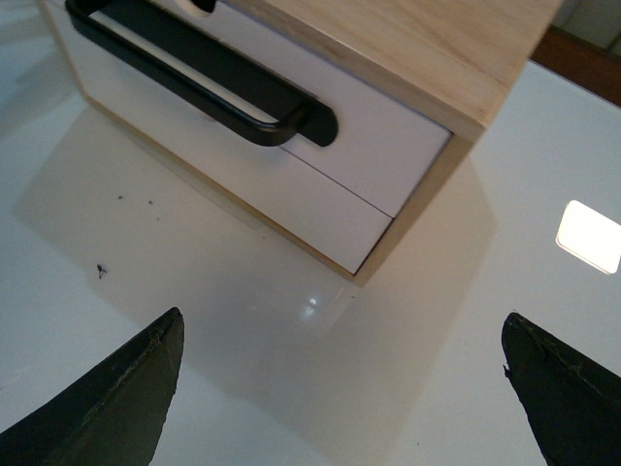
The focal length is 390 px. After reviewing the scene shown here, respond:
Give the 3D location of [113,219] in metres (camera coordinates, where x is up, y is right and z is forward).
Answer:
(0.016, -0.181, 0.352)

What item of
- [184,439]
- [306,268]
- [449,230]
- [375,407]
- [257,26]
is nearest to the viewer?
[257,26]

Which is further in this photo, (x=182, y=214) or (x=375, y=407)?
(x=182, y=214)

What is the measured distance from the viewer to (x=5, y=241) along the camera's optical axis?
32.9 cm

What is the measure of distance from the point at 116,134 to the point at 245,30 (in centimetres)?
25.0

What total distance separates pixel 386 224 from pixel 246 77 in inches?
4.96

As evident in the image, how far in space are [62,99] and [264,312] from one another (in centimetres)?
31.1

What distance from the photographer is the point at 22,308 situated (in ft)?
1.010

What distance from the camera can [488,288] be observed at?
0.387 metres

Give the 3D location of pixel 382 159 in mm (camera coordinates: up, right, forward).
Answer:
(43, 40, 215)

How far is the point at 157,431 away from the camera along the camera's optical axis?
0.287ft

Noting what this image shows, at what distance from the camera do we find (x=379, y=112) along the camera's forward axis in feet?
0.635

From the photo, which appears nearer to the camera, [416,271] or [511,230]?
[416,271]

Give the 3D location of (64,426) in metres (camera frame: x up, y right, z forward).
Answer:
(-0.031, -0.040, 0.062)

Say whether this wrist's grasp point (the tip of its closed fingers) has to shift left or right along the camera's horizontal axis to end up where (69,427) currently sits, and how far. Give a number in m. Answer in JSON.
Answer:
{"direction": "left", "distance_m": 0.047}

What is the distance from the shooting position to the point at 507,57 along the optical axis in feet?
0.641

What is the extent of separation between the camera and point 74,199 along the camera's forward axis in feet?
1.167

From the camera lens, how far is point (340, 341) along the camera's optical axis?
338 mm

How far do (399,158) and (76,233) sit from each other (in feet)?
0.959

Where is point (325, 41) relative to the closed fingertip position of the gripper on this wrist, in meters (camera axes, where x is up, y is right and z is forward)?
(0.116, -0.001, 0.082)

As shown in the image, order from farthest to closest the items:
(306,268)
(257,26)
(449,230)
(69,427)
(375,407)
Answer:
(449,230) > (306,268) > (375,407) > (257,26) > (69,427)

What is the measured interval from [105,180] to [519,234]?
1.428 feet

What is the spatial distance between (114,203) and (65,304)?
0.327ft

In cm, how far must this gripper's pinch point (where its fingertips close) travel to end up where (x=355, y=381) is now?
24.8

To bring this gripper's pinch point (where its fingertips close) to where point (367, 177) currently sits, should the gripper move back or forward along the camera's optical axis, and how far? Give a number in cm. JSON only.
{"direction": "forward", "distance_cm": 13.2}

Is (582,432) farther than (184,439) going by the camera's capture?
No

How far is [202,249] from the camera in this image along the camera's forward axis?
353mm
